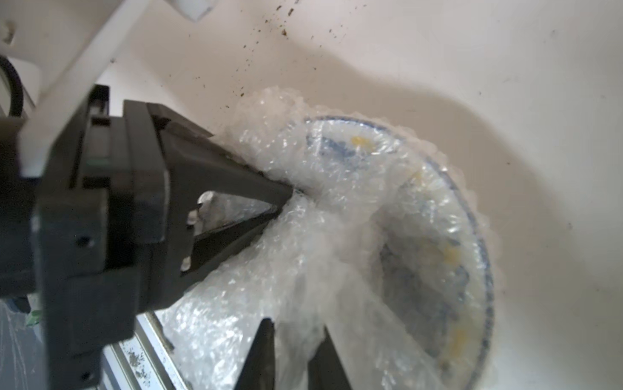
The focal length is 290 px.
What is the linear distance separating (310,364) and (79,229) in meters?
0.072

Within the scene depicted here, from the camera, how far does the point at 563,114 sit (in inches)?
5.47

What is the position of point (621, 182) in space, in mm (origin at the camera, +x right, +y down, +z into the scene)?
(129, -6, 133)

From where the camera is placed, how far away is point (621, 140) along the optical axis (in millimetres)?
133

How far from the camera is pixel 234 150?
13.1 centimetres

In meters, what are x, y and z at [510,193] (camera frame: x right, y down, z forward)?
(0.092, -0.001, 0.144)

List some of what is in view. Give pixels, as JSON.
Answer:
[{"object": "bubble wrap", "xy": [313, 239]}, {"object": "bowl", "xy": [437, 274]}]

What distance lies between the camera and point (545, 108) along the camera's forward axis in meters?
0.141

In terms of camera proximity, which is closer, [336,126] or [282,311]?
[282,311]

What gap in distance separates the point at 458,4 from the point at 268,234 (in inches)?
5.85

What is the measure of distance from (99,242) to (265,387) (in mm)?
58

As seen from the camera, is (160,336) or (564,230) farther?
(160,336)

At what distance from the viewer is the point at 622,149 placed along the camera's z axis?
0.436 feet

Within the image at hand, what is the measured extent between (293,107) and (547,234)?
0.126m

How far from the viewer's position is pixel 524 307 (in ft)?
0.469

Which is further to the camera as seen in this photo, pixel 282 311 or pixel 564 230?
pixel 564 230

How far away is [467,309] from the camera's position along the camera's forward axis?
4.69 inches

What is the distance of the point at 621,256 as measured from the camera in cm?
13.3
